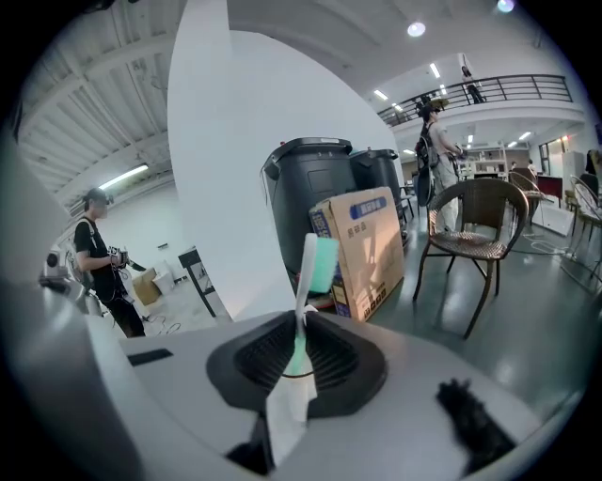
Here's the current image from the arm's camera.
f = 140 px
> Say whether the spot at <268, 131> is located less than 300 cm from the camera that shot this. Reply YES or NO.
YES
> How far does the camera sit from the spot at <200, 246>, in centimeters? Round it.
35
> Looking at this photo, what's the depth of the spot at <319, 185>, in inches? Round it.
29
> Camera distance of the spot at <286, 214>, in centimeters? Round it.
78
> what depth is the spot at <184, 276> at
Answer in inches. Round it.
116
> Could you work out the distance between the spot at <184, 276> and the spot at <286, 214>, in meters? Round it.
3.78
